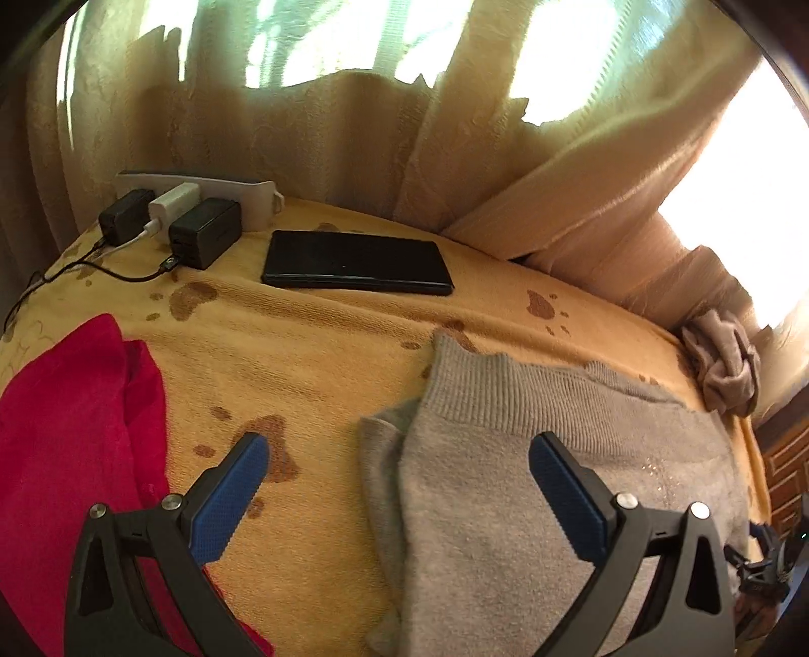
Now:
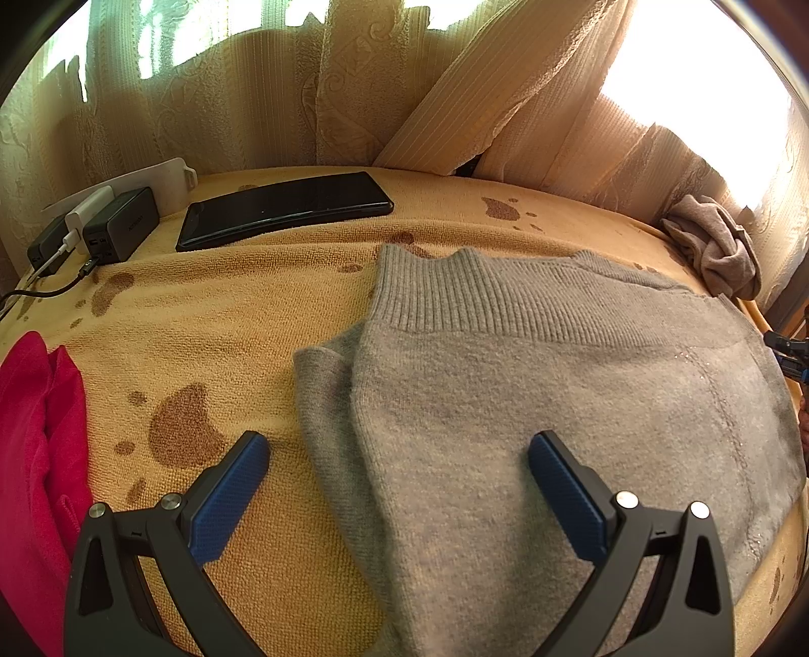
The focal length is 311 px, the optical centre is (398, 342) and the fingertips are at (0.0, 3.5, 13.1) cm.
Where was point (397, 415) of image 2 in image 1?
[427, 479]
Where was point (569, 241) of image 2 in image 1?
[589, 349]
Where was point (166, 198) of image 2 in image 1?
[252, 216]
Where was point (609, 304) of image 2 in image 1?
[601, 416]
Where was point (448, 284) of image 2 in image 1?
[482, 384]
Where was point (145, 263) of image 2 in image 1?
[230, 282]
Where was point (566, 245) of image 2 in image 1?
[584, 353]
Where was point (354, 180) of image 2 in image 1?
[424, 252]
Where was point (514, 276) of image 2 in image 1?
[533, 385]
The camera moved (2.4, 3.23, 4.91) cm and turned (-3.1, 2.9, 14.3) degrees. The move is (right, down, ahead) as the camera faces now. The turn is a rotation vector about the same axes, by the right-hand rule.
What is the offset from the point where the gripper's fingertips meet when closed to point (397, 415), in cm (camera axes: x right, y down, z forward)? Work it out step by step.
In image 1: (427, 479)
Lens distortion: too large to triangulate
Depth ≈ 10.0 cm
Right of the camera = (x - centre x) * depth / focal length = (397 - 398) * 10.0 / 311 = 0.0 cm
Down from the camera = (y - centre y) * depth / focal length = (415 - 342) * 10.0 / 311 = 2.3 cm
Offset = (right, down, depth) - fingertips = (0.0, 2.3, 10.0) - (0.0, 3.5, 13.1) = (0.0, -1.2, -3.1) cm
Between the fingers? no
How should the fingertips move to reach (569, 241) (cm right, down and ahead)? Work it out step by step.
In image 1: (589, 349)
Lens distortion: too large to triangulate
Depth ≈ 23.1 cm
Right of the camera ≈ 15.0 cm
Down from the camera ≈ -8.8 cm
Offset = (right, down, depth) - fingertips = (15.0, -8.8, 23.1) - (0.0, 3.5, 13.1) = (15.0, -12.3, 10.0) cm
Between the fingers? no
